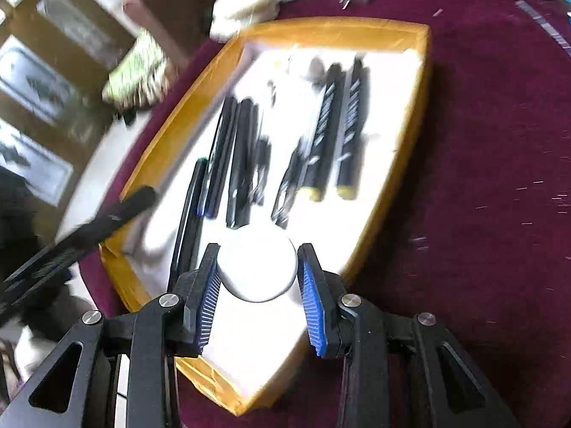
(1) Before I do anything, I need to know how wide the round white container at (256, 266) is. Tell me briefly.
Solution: 1.2 inches
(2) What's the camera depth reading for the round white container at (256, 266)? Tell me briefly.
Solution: I'd estimate 3.9 inches.
